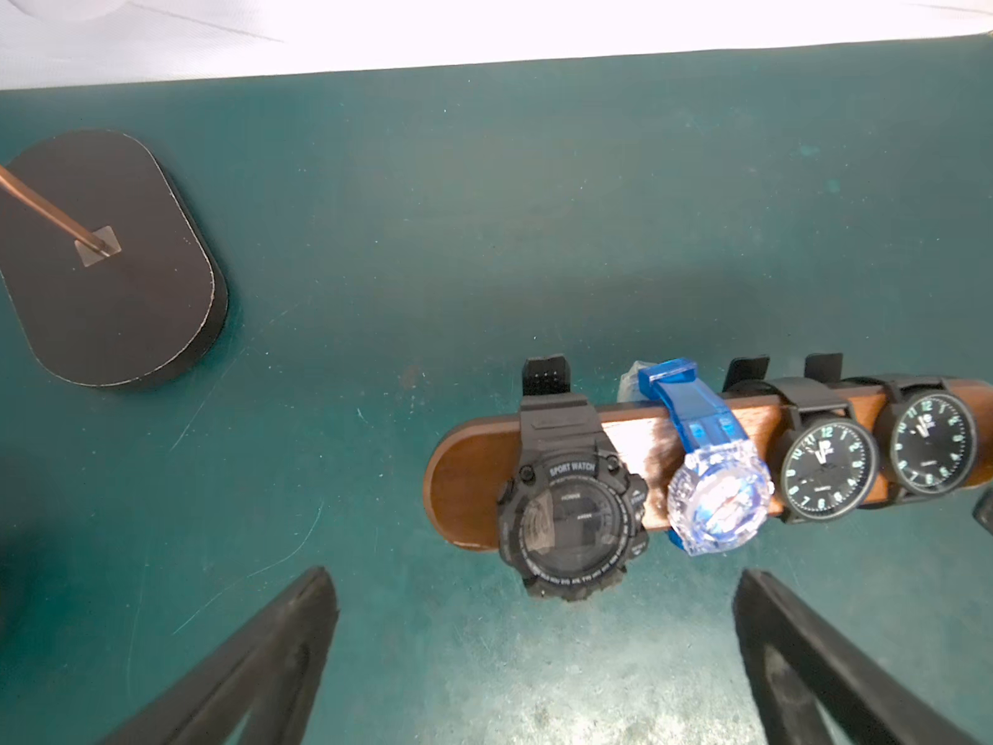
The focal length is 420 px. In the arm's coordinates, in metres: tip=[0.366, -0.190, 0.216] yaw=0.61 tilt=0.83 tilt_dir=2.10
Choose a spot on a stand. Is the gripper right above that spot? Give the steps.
Stand: pixel (468, 474)
Going straight down, the gripper lands at: (524, 575)
Gap right in the picture: about -0.020 m
Gap up in the picture: about 0.030 m
Picture right, in the arm's axes = (cos(yaw), sin(yaw)) = (cos(0.61), sin(0.61)) = (0.820, 0.573)
Picture up, in the arm's axes = (-sin(yaw), cos(yaw)) = (-0.573, 0.820)
Move = gap right * picture right + gap up * picture up = -0.020 * (0.820, 0.573) + 0.030 * (-0.573, 0.820) = (-0.034, 0.013) m
Goal = tip + move = (0.366, -0.190) + (-0.034, 0.013) = (0.332, -0.177) m
Distance to move = sqrt((-0.034)^2 + 0.013^2) = 0.036 m
Lined up (within 0.02 m)? 0.036 >= 0.02, so no
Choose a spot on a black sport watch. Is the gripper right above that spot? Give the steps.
Black sport watch: pixel (573, 516)
Going straight down, the gripper lands at: (524, 575)
Gap right in the picture: about 0.015 m
Gap up in the picture: about 0.016 m
Picture right, in the arm's axes = (cos(yaw), sin(yaw)) = (cos(0.61), sin(0.61)) = (0.820, 0.573)
Picture up, in the arm's axes = (-sin(yaw), cos(yaw)) = (-0.573, 0.820)
Move = gap right * picture right + gap up * picture up = 0.015 * (0.820, 0.573) + 0.016 * (-0.573, 0.820) = (0.003, 0.022) m
Goal = tip + move = (0.366, -0.190) + (0.003, 0.022) = (0.369, -0.168) m
Distance to move = sqrt(0.003^2 + 0.022^2) = 0.022 m
Lined up (within 0.02 m)? 0.022 >= 0.02, so no
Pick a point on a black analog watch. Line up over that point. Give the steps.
Black analog watch: pixel (828, 470)
Going straight down, the gripper lands at: (524, 575)
Gap right in the picture: about 0.114 m
Gap up in the picture: about 0.030 m
Picture right, in the arm's axes = (cos(yaw), sin(yaw)) = (cos(0.61), sin(0.61)) = (0.820, 0.573)
Picture up, in the arm's axes = (-sin(yaw), cos(yaw)) = (-0.573, 0.820)
Move = gap right * picture right + gap up * picture up = 0.114 * (0.820, 0.573) + 0.030 * (-0.573, 0.820) = (0.076, 0.090) m
Goal = tip + move = (0.366, -0.190) + (0.076, 0.090) = (0.442, -0.100) m
Distance to move = sqrt(0.076^2 + 0.090^2) = 0.118 m
Lined up before moving (within 0.02 m)? 0.118 >= 0.02, so no
